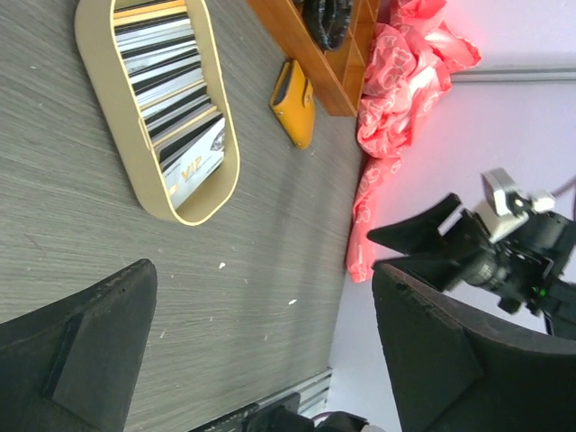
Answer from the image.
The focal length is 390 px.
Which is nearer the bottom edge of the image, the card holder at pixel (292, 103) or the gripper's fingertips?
the gripper's fingertips
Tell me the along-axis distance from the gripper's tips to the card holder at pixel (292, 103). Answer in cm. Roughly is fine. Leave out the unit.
35
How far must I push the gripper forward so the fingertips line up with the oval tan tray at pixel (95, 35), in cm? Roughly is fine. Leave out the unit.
16
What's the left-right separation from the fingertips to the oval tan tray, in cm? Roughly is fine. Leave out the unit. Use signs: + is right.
-11
